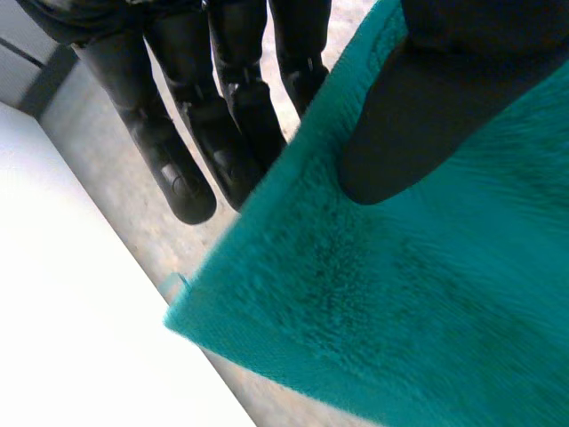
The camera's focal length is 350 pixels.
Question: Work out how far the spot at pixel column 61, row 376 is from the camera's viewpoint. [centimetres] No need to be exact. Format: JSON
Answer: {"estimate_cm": 43}

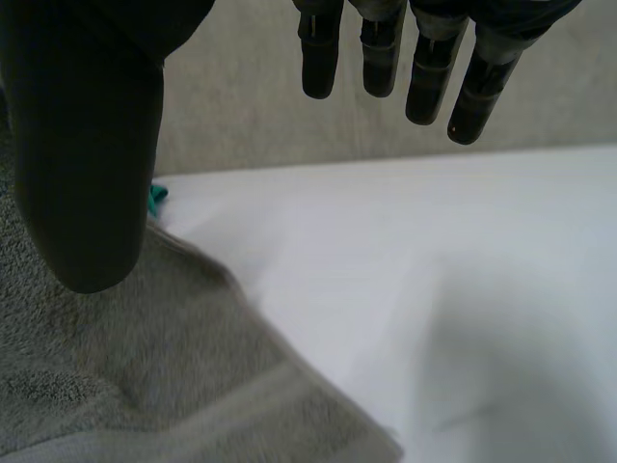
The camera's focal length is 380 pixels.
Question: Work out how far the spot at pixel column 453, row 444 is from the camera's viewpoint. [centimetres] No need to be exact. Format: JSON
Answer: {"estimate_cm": 19}

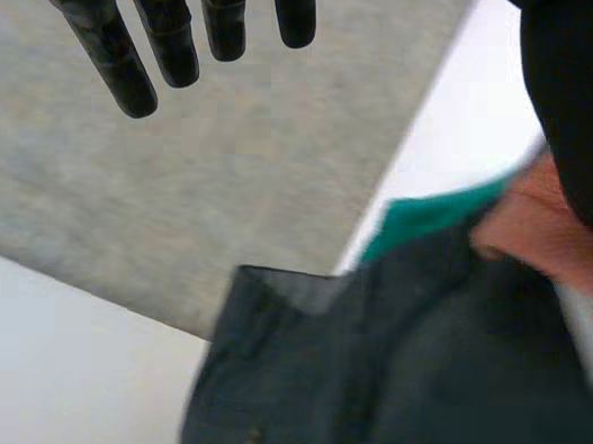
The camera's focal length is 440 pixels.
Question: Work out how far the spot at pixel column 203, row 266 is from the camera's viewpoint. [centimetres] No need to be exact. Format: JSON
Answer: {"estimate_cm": 56}

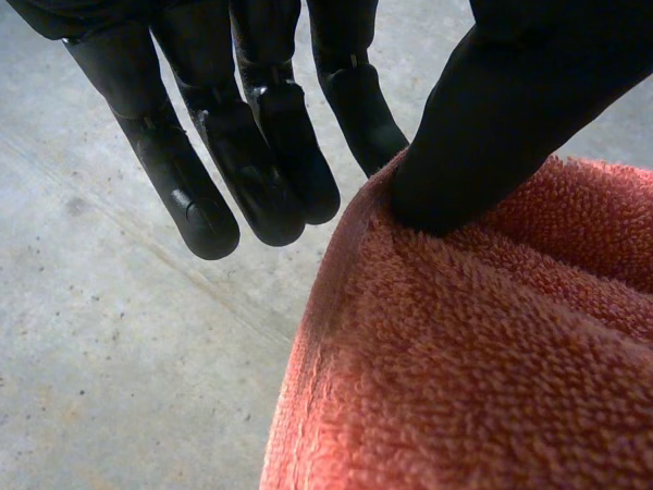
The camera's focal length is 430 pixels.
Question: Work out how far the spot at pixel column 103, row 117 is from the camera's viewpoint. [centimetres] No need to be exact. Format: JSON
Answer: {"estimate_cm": 100}

